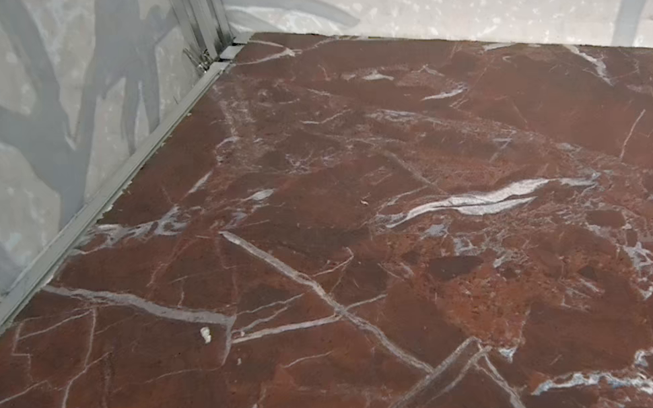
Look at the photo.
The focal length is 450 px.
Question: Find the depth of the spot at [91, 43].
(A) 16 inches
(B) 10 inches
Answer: (A) 16 inches

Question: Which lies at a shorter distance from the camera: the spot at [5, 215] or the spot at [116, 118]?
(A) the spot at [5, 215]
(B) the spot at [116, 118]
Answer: (A) the spot at [5, 215]

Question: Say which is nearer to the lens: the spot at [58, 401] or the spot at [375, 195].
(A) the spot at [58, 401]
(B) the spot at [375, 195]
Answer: (A) the spot at [58, 401]

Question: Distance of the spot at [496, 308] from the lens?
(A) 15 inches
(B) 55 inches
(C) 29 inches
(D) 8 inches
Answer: (D) 8 inches

